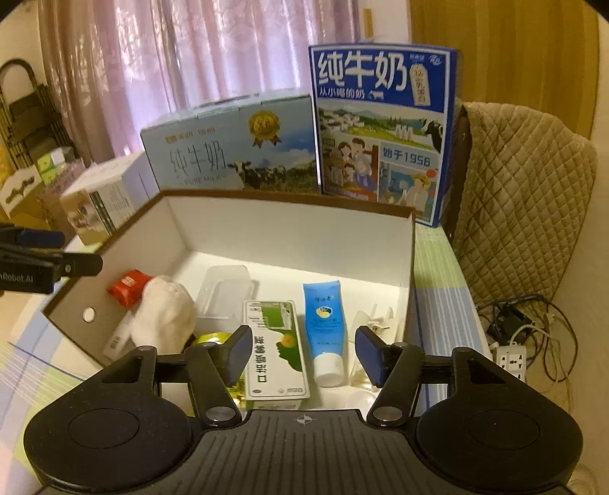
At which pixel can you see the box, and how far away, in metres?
(289, 229), 0.335 metres

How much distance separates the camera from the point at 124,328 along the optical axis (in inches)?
11.06

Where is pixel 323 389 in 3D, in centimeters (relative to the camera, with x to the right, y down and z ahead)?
(1.9, 12.2, 25.7)

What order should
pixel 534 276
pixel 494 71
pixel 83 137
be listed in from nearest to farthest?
pixel 494 71 → pixel 534 276 → pixel 83 137

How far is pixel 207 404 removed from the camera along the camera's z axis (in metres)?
0.061

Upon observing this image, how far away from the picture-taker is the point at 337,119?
404mm

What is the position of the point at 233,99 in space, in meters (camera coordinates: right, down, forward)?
(-0.114, -0.267, 0.397)

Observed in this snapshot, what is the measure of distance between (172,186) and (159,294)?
0.820 feet

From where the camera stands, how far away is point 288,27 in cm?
91.0

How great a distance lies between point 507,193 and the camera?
0.437 meters

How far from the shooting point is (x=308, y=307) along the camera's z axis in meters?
0.322

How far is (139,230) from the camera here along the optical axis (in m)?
0.336

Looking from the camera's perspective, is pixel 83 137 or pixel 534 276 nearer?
pixel 534 276

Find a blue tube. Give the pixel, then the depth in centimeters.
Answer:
(324, 328), 29.5 centimeters

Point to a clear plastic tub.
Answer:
(225,293)

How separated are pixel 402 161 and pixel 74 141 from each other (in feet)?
6.466

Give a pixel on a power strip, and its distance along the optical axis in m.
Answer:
[512,360], 0.446 m

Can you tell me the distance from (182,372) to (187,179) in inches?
16.13

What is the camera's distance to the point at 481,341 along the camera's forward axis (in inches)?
10.48

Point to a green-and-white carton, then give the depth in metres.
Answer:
(276, 354), 0.250 metres

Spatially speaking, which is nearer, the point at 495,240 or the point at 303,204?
the point at 303,204

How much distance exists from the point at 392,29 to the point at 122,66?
138.2 cm
